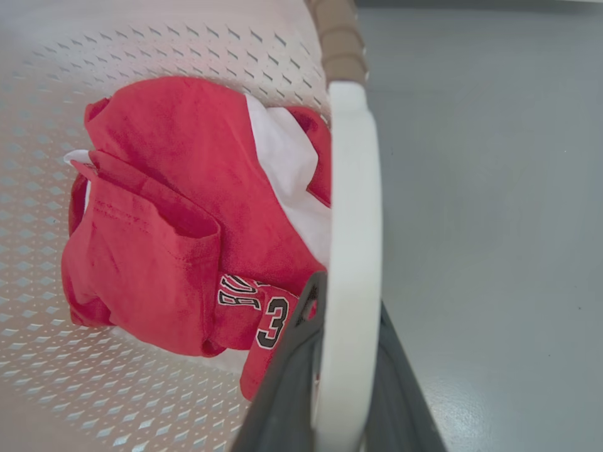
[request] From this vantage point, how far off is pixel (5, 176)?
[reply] Approximately 0.213 m.
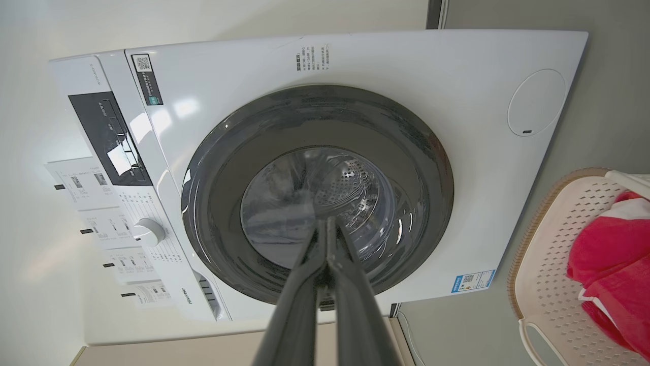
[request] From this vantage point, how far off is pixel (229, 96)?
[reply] Approximately 0.351 m.
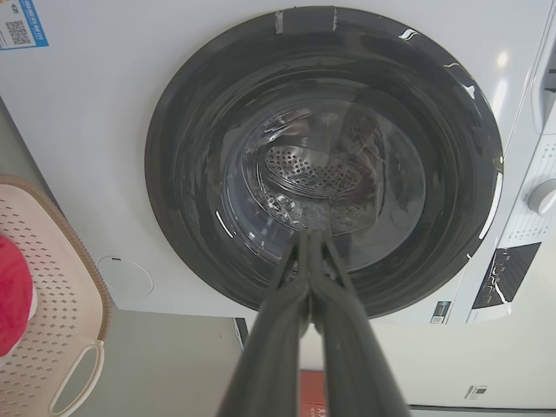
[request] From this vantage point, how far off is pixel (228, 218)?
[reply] Approximately 0.503 m.
